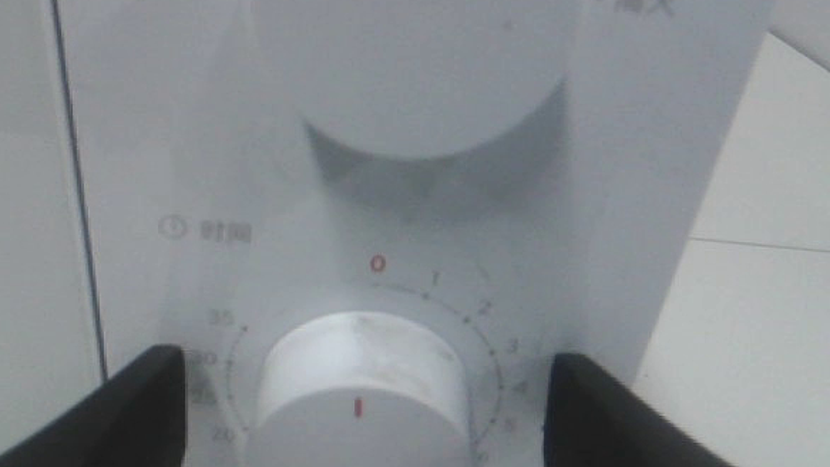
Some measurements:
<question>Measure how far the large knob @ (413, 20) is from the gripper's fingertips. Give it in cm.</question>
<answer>roughly 6.8 cm</answer>
